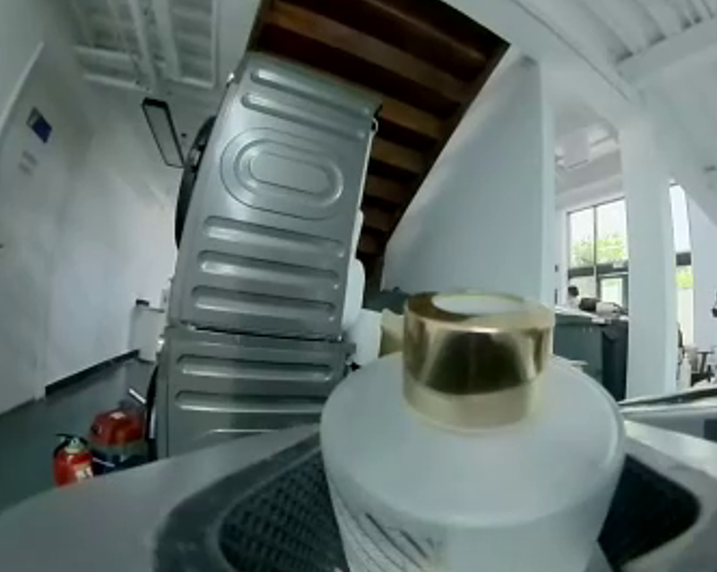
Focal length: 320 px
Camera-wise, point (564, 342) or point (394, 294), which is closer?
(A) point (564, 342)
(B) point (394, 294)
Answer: (A)
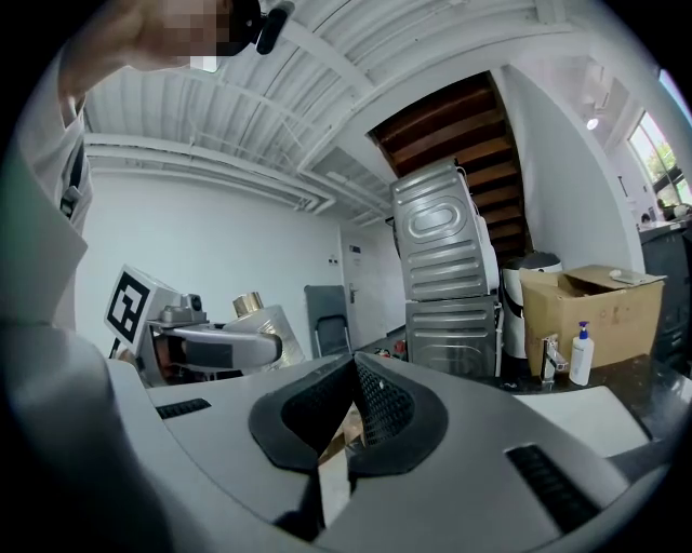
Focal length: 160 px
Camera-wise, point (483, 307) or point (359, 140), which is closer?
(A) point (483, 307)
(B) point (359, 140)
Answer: (A)
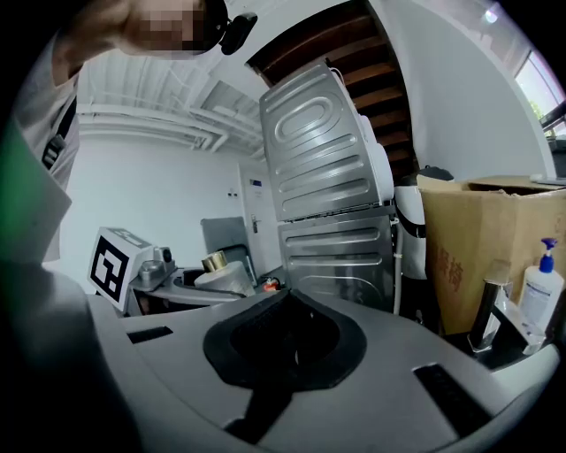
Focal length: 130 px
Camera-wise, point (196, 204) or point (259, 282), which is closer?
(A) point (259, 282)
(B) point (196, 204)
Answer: (B)
